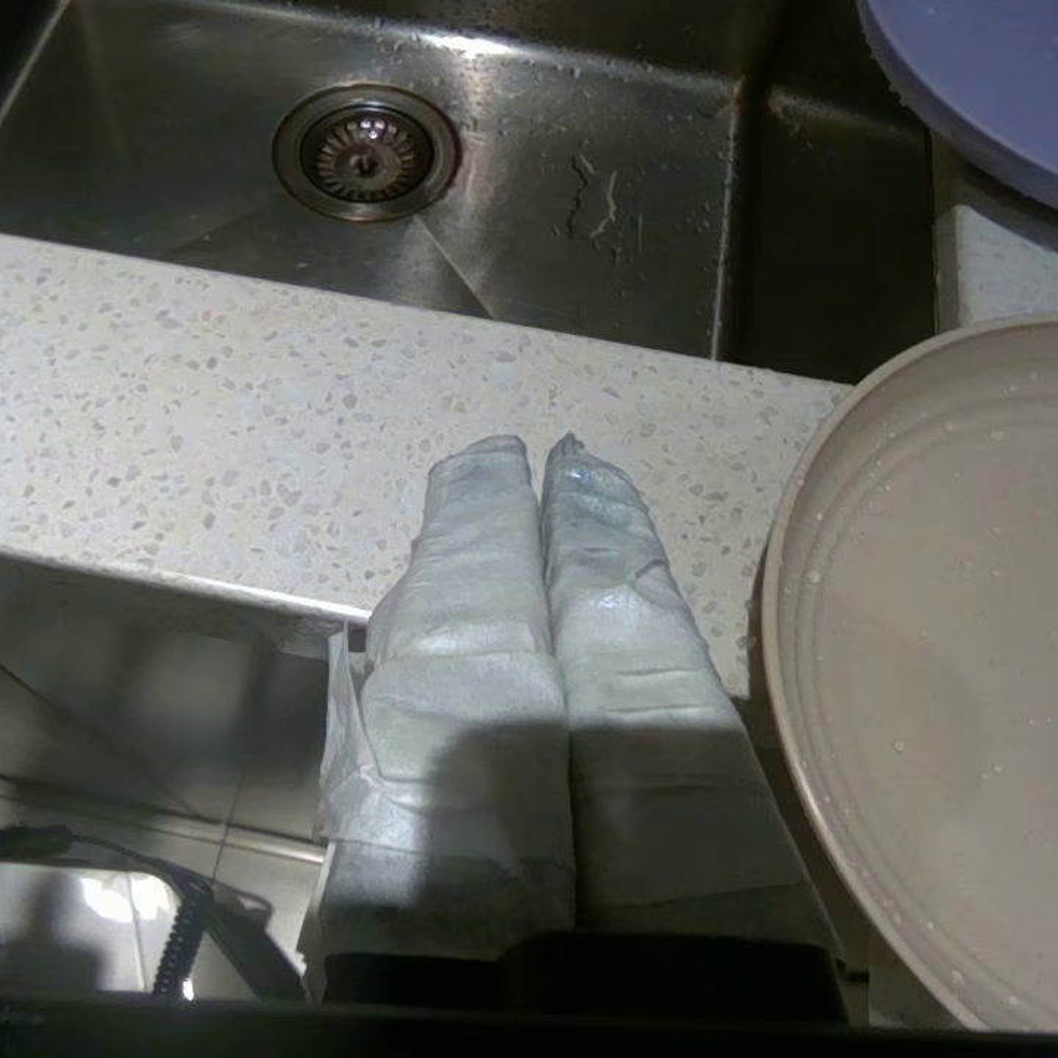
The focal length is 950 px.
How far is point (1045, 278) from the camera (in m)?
0.29
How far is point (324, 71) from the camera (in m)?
0.61
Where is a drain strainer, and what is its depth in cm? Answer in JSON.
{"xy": [366, 152], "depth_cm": 58.5}
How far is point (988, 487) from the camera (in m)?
0.25
